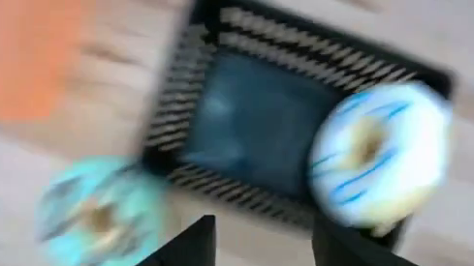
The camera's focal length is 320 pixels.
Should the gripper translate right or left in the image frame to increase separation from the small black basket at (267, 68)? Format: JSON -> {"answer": "left"}
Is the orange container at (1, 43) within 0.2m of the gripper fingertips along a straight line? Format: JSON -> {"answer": false}
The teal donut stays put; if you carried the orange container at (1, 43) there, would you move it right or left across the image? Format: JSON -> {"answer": "right"}
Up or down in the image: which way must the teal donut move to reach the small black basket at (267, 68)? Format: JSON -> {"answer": "up"}
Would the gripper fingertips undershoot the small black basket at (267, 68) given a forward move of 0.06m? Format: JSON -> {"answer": true}
